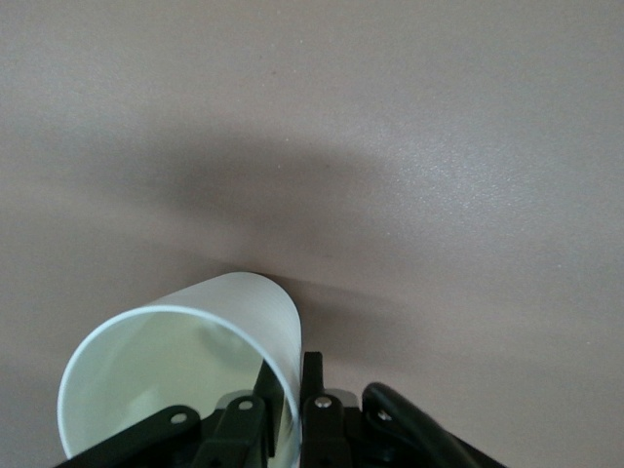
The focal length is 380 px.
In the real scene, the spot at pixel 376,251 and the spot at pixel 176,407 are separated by 10.8 centimeters, point to point.
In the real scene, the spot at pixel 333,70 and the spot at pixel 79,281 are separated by 16.5 centimeters, point to point.
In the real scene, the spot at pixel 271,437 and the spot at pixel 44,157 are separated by 17.2 centimeters, point to point.
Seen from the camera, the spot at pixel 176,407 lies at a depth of 11.3 centimeters.
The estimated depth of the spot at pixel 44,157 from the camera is 18.6 centimeters.
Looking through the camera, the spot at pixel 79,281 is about 19.4 centimeters away.
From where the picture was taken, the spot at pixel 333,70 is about 17.0 centimeters away.
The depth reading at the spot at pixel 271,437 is 12.2 centimeters.
